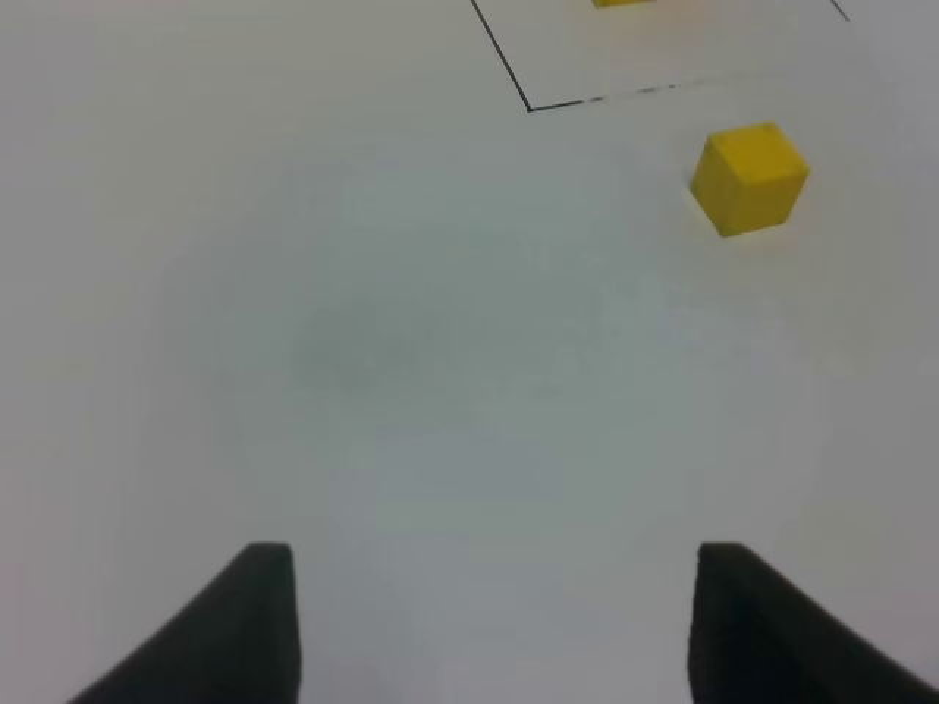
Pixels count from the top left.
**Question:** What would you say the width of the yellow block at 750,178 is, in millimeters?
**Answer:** 60 mm.

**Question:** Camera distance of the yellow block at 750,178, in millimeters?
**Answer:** 450 mm.

